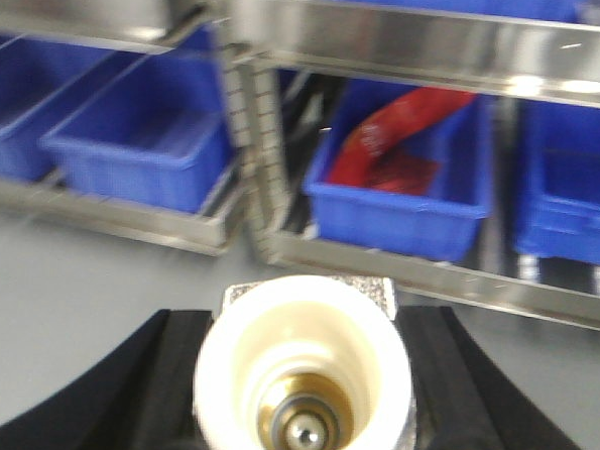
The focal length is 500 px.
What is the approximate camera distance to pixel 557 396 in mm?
1080

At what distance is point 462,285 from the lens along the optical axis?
108.3 cm

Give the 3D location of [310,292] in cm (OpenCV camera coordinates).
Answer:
(0.2, 1.5, 11.5)

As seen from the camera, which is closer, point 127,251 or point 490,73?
point 490,73

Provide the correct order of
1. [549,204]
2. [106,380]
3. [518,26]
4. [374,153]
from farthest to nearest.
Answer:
[374,153] → [549,204] → [518,26] → [106,380]

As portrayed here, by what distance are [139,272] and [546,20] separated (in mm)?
1073

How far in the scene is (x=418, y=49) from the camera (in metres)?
0.657

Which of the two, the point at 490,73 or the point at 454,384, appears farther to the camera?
the point at 490,73

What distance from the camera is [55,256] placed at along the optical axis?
4.404 ft

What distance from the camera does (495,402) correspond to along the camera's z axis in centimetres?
8.6

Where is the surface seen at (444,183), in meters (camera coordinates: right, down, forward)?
(0.348, -0.101, 1.196)

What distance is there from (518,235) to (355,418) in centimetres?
106.7

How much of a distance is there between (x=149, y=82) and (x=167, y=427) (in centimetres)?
147.1

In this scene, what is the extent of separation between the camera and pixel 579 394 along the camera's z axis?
107.7 centimetres

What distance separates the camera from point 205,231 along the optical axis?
1179 mm

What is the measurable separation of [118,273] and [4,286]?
0.291 meters

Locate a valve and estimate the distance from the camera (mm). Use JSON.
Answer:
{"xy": [307, 334], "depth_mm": 118}

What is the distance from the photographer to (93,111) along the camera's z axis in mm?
1254
